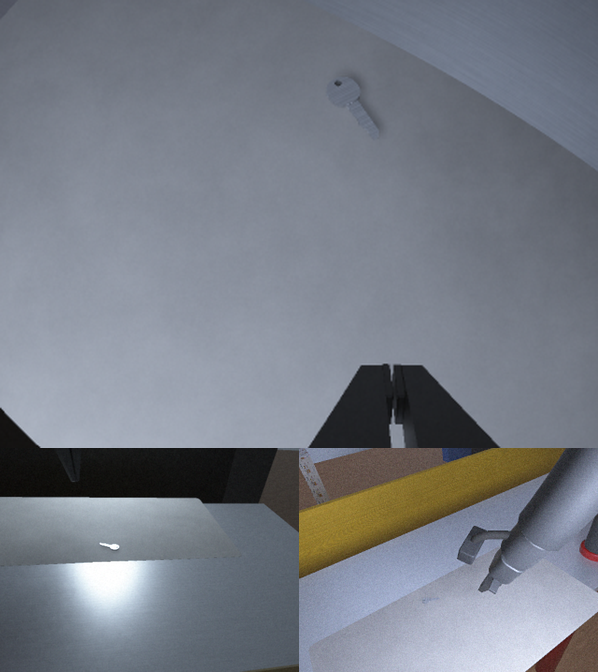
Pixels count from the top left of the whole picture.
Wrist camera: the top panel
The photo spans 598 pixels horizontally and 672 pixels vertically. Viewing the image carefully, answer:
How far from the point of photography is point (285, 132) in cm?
23.9

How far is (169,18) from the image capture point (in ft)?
0.87

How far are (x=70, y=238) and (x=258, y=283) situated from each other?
0.373 ft

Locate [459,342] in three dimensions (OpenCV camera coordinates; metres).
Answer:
(0.081, 0.061, 0.208)

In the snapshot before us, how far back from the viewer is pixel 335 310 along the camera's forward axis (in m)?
0.21

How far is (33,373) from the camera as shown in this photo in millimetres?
210

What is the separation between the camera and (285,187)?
23.1cm

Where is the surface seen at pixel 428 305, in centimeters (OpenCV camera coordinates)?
(6.6, 4.2, 21.3)

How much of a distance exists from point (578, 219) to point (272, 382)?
196mm

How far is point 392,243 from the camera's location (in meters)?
0.22

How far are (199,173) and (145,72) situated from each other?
82 mm

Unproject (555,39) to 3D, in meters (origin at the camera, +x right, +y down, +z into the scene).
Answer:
(0.181, -0.134, 0.254)

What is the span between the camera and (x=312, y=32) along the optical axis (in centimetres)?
25.7

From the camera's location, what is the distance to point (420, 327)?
211 mm

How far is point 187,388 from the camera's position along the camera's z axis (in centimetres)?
20.7
